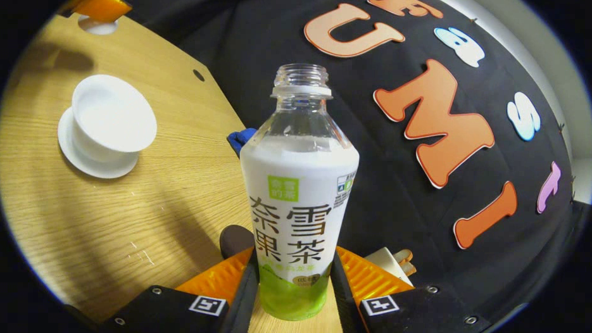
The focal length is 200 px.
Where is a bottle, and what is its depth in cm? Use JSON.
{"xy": [298, 153], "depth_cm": 8.2}
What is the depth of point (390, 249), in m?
0.50
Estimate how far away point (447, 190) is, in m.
0.46
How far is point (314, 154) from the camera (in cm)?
8.2
